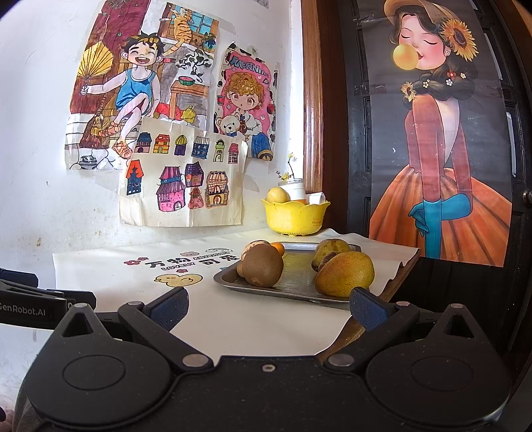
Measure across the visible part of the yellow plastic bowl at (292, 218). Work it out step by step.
Real span ≈ 16.9 cm
Edges: (266, 217), (323, 219)
Span in the image = √((323 - 266)² + (219 - 217)²) = 57 px
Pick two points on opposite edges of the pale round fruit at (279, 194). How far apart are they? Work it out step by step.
Real span ≈ 6.1 cm
Edges: (267, 194), (289, 195)
Span in the image = √((289 - 267)² + (195 - 194)²) = 22 px
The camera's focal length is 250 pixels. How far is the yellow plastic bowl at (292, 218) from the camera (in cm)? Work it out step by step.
Depth = focal length · real span / span in the image = 250 · 16.9 / 57 = 74.1 cm
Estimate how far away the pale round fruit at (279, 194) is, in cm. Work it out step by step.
Depth = focal length · real span / span in the image = 250 · 6.1 / 22 = 69.3 cm
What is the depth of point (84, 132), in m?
0.397
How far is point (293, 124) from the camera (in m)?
0.869
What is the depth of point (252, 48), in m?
0.700
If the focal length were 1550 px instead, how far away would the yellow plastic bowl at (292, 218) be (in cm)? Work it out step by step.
Depth = focal length · real span / span in the image = 1550 · 16.9 / 57 = 459.6 cm
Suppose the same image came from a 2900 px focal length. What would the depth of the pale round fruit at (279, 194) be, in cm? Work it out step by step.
Depth = focal length · real span / span in the image = 2900 · 6.1 / 22 = 804.1 cm
